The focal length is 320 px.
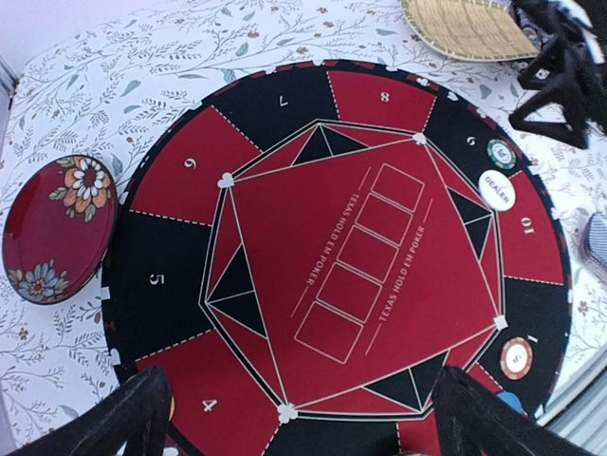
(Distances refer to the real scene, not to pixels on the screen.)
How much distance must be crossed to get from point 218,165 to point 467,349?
0.928 feet

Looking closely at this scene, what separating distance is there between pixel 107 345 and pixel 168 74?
311 millimetres

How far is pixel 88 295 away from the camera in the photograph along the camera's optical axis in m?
0.250

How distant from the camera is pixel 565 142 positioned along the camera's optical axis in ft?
0.687

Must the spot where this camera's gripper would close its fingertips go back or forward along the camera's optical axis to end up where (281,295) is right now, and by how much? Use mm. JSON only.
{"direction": "forward", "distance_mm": 163}

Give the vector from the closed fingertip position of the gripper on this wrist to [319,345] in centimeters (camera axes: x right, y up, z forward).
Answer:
(1.4, -4.4, 15.0)

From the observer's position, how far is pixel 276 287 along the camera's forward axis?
26.0 centimetres

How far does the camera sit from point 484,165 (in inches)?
12.26

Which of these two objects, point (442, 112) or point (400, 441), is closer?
point (400, 441)

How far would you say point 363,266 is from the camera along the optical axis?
268 millimetres

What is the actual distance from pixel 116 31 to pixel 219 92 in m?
0.257

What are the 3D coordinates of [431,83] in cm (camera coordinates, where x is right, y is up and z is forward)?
(16.0, 17.4, 35.3)

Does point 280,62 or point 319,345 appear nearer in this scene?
point 319,345

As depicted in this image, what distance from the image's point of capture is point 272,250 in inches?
10.66

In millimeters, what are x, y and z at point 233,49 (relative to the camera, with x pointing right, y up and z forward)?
(-86, 220, 364)

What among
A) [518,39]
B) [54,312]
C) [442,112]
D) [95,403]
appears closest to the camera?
[95,403]

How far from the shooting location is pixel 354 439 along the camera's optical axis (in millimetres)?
216

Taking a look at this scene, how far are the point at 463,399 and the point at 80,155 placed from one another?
1.223 feet

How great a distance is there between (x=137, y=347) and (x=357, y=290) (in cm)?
19.1

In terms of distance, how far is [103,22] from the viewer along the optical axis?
400mm

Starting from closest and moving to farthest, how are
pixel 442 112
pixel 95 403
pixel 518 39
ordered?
1. pixel 95 403
2. pixel 442 112
3. pixel 518 39

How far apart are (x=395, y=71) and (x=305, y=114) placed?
0.137 m

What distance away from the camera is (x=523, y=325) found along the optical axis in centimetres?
25.0

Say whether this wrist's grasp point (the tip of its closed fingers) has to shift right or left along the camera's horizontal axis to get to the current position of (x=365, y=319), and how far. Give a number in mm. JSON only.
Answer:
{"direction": "right", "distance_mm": 52}

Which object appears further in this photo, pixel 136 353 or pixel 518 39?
pixel 518 39

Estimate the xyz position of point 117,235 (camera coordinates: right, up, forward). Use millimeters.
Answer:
(-172, -10, 270)

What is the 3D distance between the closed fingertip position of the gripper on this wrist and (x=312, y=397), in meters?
0.159
